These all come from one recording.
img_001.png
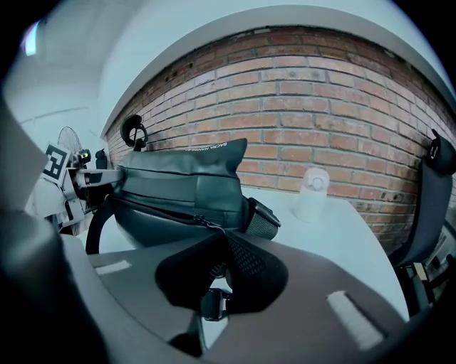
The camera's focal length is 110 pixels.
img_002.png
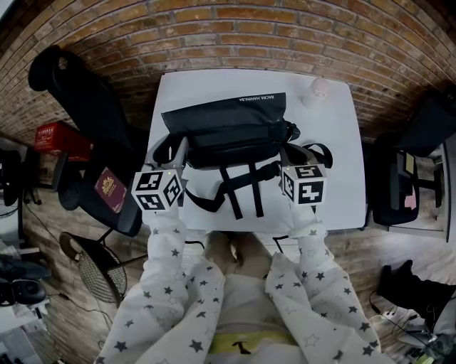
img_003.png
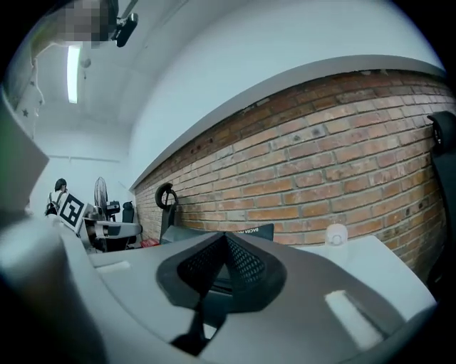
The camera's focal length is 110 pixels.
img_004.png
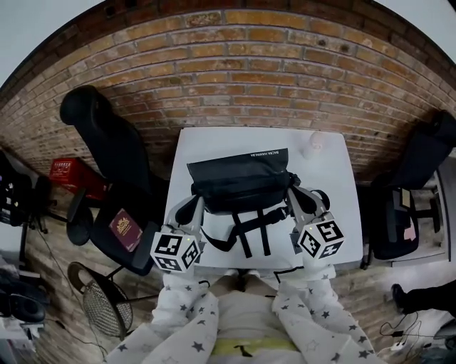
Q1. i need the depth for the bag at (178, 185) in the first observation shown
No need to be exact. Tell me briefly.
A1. 5 in.

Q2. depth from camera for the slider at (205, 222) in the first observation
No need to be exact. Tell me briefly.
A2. About 5 in from the camera.

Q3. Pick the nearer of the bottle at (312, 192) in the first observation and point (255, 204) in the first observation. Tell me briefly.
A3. Point (255, 204) in the first observation, I think.

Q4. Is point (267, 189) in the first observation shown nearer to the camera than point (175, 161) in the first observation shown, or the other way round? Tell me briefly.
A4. Point (175, 161) in the first observation shown, it seems.

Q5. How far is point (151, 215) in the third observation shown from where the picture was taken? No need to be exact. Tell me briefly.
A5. Roughly 52 in.

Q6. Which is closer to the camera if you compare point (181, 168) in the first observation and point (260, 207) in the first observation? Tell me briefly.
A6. Point (260, 207) in the first observation is nearer the lens.

